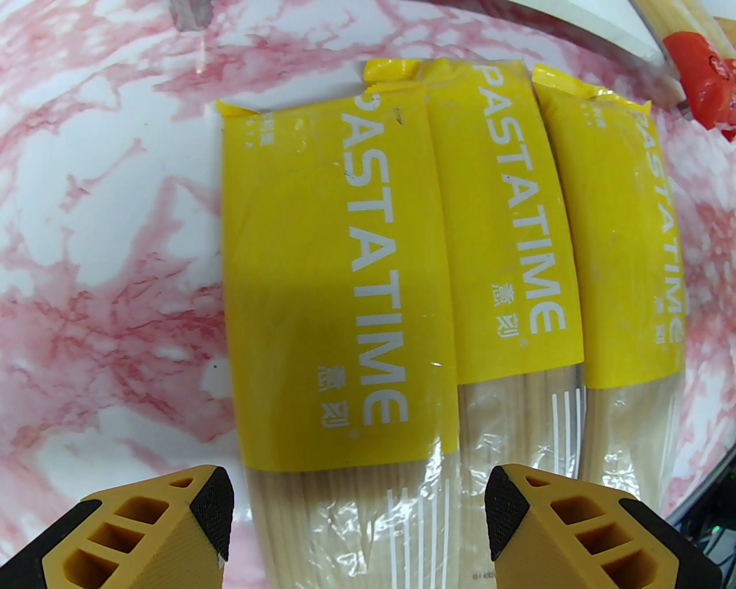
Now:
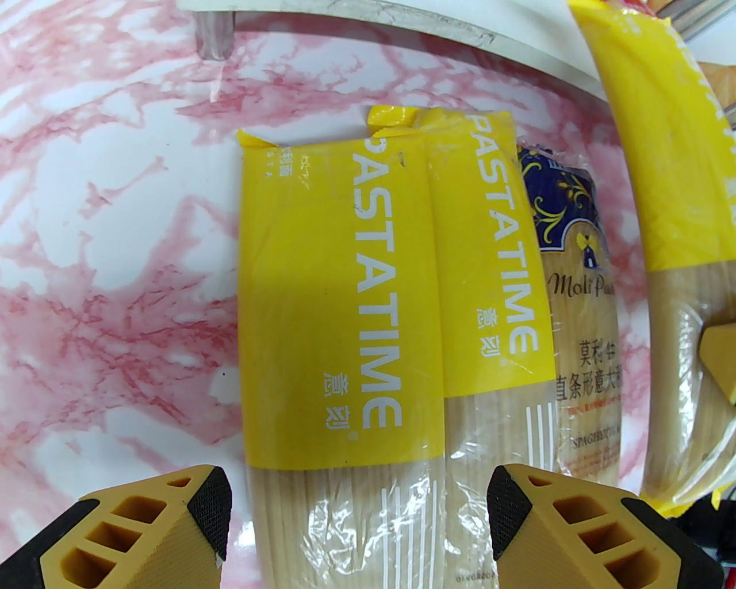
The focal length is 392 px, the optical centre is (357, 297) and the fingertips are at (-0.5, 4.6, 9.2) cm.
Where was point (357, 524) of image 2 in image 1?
[362, 527]
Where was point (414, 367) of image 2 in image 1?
[421, 354]
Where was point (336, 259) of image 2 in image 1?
[326, 235]
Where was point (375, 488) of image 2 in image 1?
[381, 489]
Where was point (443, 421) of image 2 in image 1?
[456, 411]
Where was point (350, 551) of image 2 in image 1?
[355, 554]
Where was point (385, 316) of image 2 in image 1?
[385, 297]
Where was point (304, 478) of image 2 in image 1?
[302, 480]
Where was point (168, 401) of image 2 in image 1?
[159, 398]
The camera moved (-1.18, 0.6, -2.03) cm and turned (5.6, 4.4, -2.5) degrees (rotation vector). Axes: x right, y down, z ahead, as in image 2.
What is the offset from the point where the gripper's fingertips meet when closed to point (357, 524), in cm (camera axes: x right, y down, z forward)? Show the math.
In image 1: (362, 527)
Lens distortion: small
With the camera's turn undone = (362, 527) rotated by (-5.6, -4.4, 2.5) degrees = (320, 582)
Disparity in y = 582 − 524 = 58 px
Pixels from centre = 582 − 297 = 285 px
Depth = (focal length × move down − pixels from centre × move ahead) / disparity = (392 × 0.6 − 285 × (-2.03)) / 58 = (235.2 − (-578.55)) / 58 = 813.75 / 58 = 14.0 cm
Right of the camera ≈ 0.0 cm
Down from the camera ≈ 9.4 cm
From the fingertips = (right, down, depth) − fingertips = (0.0, 9.4, 14.0) − (-0.5, 4.6, 9.2) = (0.5, 4.8, 4.8) cm
Between the fingers? no
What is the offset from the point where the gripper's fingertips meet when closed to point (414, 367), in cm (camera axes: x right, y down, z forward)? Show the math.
In image 1: (421, 354)
Lens distortion: small
With the camera's turn undone = (421, 354) rotated by (-5.6, -4.4, 2.5) degrees = (388, 395)
Disparity in y = 395 − 367 = 28 px
Pixels from centre = 395 − 297 = 98 px
Depth = (focal length × move down − pixels from centre × move ahead) / disparity = (392 × 0.6 − 98 × (-2.03)) / 28 = (235.2 − (-198.94)) / 28 = 434.14 / 28 = 15.5 cm
Right of the camera = (x − centre x) × depth / focal length = (414 − 357) × 15.5 / 392 = 2.3 cm
Down from the camera = (y − centre y) × depth / focal length = (367 − 297) × 15.5 / 392 = 2.8 cm
From the fingertips = (right, down, depth) − fingertips = (2.3, 2.8, 15.5) − (-0.5, 4.6, 9.2) = (2.8, -1.8, 6.3) cm
Between the fingers? no
